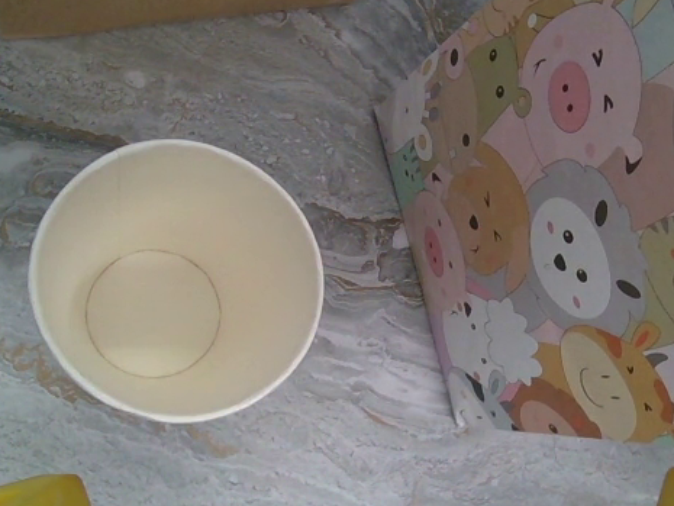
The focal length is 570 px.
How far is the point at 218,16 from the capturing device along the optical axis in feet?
1.108

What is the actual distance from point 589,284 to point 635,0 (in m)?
0.101

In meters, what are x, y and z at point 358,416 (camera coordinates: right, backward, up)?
(0.013, -0.324, -0.095)

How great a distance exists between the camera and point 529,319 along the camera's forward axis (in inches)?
10.22

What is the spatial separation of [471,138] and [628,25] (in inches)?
3.61

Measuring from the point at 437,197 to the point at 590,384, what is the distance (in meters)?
0.127

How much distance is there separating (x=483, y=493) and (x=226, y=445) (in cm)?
16.6

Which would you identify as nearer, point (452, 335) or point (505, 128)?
point (505, 128)

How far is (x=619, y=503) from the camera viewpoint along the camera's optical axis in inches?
15.16

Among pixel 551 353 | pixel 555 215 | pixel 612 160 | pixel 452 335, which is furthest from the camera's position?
pixel 452 335

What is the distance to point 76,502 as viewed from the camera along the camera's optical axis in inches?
3.57

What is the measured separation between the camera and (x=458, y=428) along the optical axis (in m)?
0.347

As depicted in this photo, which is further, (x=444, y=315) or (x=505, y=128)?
(x=444, y=315)

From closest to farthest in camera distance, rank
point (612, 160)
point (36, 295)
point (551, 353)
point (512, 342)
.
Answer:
point (36, 295) < point (612, 160) < point (551, 353) < point (512, 342)

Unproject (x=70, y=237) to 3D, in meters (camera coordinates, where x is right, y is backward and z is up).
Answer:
(-0.088, -0.192, 0.005)

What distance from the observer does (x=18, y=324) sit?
0.269 meters

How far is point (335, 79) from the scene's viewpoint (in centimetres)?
36.4

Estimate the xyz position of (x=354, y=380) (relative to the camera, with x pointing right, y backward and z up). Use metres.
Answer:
(0.010, -0.328, -0.074)

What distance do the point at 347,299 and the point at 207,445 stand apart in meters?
0.112

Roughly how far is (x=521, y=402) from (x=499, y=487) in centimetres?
10.0

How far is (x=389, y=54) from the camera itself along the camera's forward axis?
38.4cm

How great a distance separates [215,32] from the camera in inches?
13.33

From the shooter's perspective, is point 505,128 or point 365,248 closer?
point 505,128
